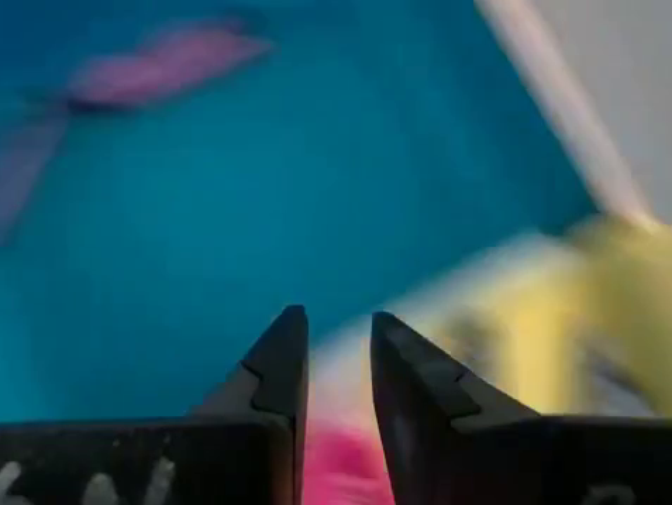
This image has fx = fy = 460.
Please determine whether the point at (102, 298) is closer to the camera than the point at (600, 114). True or false?
Answer:
true
Are the camera and the point at (312, 140) more than 0.12 m apart? True or false?
Answer:
true
Quick one: depth of the point at (212, 86), in m? Roughly is fine. Use a full sentence.
Answer:
The camera depth at the point at (212, 86) is 0.22 m.
From where this photo was taken, how far away is the point at (93, 123), in m? Roughly is fine. Use a full sentence.
Answer:
Measured from the camera, the point at (93, 123) is 0.21 m away.
Q: distance between the point at (312, 140) and the point at (600, 114), in m? Roughly is fine. Use a full sentence.
Answer:
The point at (600, 114) lies at a distance from the point at (312, 140) of about 0.16 m.
Work out how far the point at (330, 24) is from the camera's viewpoint. [m] Roughly is fine. Use a full sentence.
Answer:
The camera depth at the point at (330, 24) is 0.24 m.
What is the depth value of the point at (361, 134), in m? Roughly is fine. Use a full sentence.
Answer:
Looking through the camera, the point at (361, 134) is about 0.23 m away.
Let me check the distance from the point at (212, 86) to the point at (102, 298). [m] Roughly is fine. Use a full sentence.
Answer:
In the real scene, the point at (212, 86) and the point at (102, 298) are separated by 0.12 m, point to point.
